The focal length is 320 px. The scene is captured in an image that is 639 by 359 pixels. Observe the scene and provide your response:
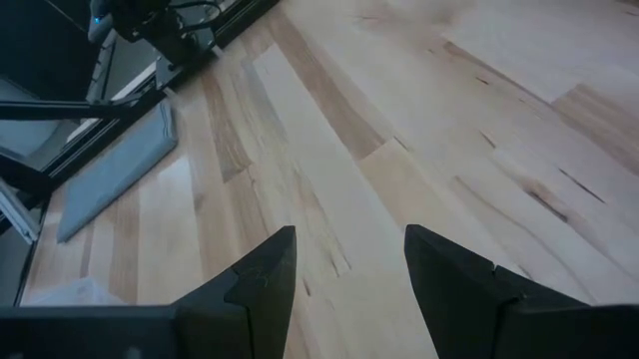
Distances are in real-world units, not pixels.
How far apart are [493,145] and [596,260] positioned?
9.1 centimetres

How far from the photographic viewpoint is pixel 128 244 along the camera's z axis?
38.6 centimetres

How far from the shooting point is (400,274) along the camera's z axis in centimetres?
21.3

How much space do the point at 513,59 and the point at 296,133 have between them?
20.1 cm

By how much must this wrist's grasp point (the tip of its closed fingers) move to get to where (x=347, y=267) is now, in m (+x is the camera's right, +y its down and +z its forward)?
(0.010, 0.043, 0.124)

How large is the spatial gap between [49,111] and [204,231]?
39.3 centimetres

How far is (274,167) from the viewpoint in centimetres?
32.6

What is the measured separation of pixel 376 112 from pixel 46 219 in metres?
0.588

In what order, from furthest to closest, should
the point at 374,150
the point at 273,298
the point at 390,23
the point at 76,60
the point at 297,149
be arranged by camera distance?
the point at 76,60 → the point at 390,23 → the point at 297,149 → the point at 374,150 → the point at 273,298

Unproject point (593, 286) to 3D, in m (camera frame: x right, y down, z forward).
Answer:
(0.138, 0.053, 0.162)

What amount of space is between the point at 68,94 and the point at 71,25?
3.226 feet

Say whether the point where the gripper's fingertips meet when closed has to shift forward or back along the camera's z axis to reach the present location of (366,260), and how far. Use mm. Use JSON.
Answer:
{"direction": "forward", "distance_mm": 119}

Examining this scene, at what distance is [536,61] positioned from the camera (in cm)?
24.0

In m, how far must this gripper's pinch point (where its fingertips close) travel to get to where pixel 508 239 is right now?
0.132

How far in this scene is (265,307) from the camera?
0.067 metres

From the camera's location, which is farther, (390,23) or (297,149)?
(390,23)

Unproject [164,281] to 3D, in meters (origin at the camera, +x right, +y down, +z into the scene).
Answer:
(-0.155, 0.100, 0.322)

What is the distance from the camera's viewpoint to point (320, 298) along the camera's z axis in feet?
0.759

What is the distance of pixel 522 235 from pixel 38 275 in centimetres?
59.6

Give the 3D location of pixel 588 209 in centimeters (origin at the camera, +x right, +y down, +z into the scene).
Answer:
(15.0, 1.6, 17.9)

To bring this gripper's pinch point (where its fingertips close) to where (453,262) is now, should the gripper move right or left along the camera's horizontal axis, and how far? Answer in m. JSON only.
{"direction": "right", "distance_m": 0.021}

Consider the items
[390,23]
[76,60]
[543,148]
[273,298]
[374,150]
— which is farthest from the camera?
[76,60]

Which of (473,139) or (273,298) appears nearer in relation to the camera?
(273,298)

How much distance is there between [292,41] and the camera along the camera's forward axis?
0.434 metres

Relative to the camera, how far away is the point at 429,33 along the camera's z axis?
1.021ft

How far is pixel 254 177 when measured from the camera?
33.4cm
